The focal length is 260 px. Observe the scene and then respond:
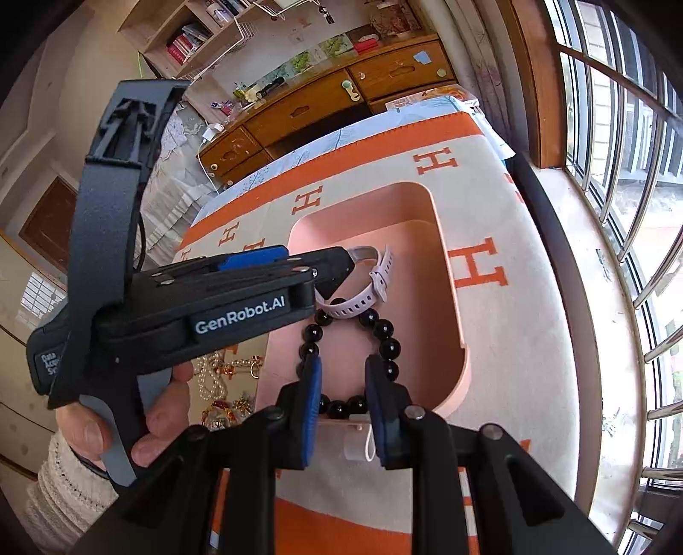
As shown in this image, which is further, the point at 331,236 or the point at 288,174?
the point at 288,174

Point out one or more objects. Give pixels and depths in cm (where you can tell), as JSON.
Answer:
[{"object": "black bead bracelet", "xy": [389, 337]}, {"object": "white-strapped watch", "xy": [376, 273], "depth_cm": 18.4}, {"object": "pink tray", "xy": [453, 308]}]

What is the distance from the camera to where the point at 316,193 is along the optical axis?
1.102 ft

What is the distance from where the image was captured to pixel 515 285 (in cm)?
15.5

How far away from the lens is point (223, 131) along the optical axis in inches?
37.11

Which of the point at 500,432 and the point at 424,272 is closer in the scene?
the point at 500,432

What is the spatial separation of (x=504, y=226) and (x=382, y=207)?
108 millimetres

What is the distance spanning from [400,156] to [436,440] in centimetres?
31.6

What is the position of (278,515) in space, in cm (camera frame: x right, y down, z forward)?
(-5.2, 18.0, 15.2)

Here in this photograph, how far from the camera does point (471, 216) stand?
0.656 ft

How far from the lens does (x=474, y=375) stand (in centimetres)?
14.5

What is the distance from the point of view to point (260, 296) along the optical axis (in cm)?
9.0

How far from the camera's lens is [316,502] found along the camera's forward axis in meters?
0.15

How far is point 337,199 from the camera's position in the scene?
0.30 m

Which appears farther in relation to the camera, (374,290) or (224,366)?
(224,366)

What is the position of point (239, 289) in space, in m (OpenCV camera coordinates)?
(-0.035, -0.002, 0.084)

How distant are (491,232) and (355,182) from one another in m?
0.18

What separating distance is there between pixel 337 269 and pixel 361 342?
62 mm
